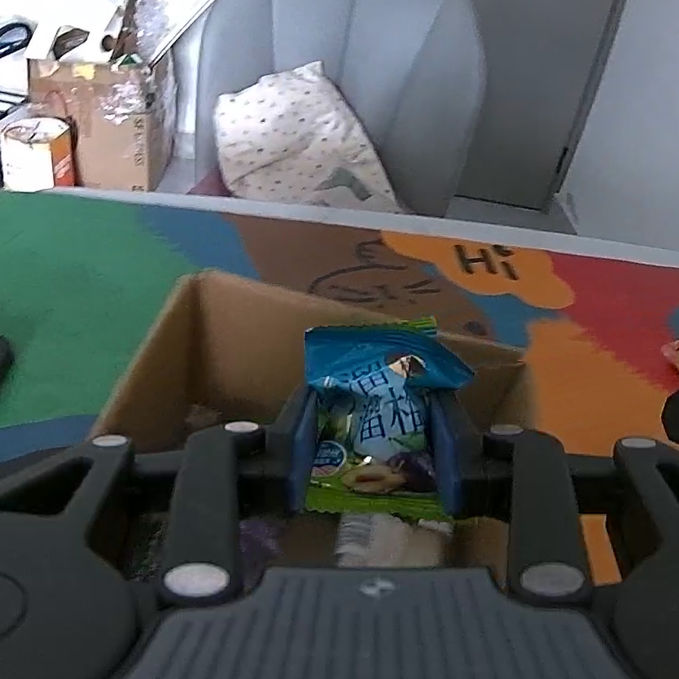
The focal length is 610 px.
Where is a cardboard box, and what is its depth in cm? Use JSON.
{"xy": [225, 343], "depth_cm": 27.8}
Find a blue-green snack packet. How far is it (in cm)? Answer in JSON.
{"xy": [374, 376], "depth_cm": 14.5}
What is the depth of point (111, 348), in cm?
35.0
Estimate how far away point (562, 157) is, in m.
2.124
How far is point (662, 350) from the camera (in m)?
0.460
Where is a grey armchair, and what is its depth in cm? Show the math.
Pixel: (392, 34)
Endpoints: (199, 51), (482, 96)
Apparent span = sqrt((482 - 199)^2 + (96 - 51)^2) = 287 px
Real span: about 46.4 cm
Depth = focal length * real span / apparent span = 610 * 46.4 / 287 = 98.6 cm
